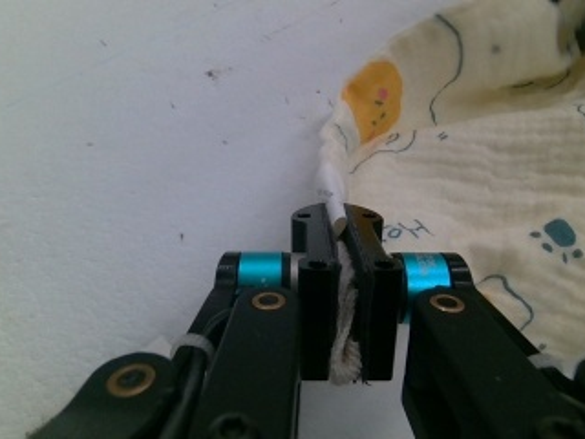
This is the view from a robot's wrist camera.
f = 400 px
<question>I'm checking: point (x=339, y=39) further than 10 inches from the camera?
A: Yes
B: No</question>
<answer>B</answer>
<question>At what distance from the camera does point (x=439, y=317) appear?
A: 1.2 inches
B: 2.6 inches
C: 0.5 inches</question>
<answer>B</answer>
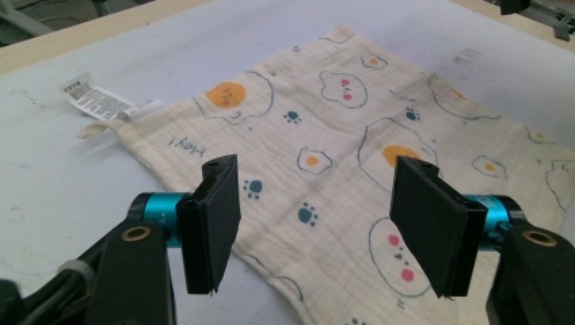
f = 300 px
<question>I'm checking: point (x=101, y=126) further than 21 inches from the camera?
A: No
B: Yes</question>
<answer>A</answer>
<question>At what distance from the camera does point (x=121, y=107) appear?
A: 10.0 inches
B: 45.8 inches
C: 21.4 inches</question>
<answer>A</answer>
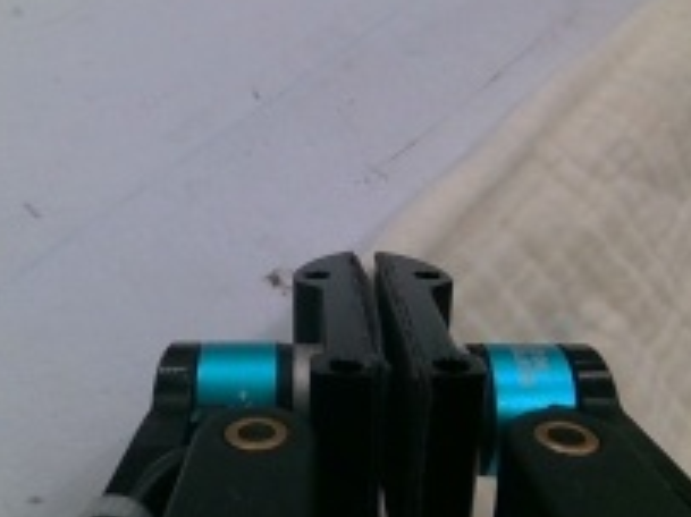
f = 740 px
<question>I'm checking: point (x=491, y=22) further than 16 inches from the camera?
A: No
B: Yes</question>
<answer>A</answer>
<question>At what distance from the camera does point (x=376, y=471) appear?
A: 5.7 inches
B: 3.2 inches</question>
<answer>B</answer>
